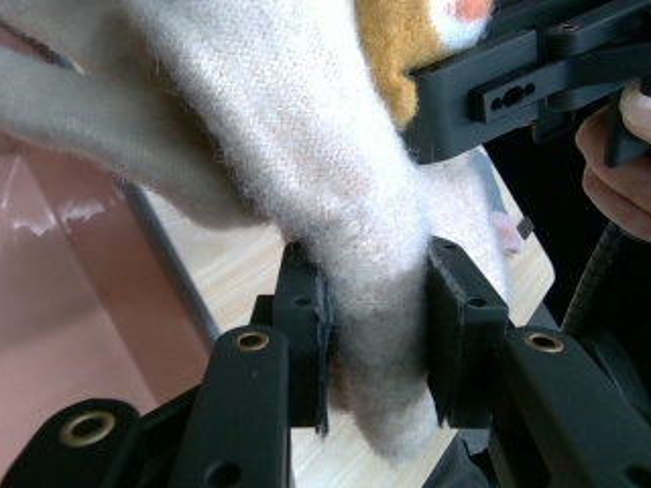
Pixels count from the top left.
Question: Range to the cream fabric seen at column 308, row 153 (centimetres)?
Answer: 7.7cm.

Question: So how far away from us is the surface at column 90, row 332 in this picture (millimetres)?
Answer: 239mm.

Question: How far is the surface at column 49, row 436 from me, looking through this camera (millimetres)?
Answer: 52mm.

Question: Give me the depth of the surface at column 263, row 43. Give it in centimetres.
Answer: 7.1cm.

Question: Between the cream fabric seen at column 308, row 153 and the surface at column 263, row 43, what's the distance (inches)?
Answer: 0.8in.

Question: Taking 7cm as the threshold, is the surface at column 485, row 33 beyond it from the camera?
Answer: Yep.

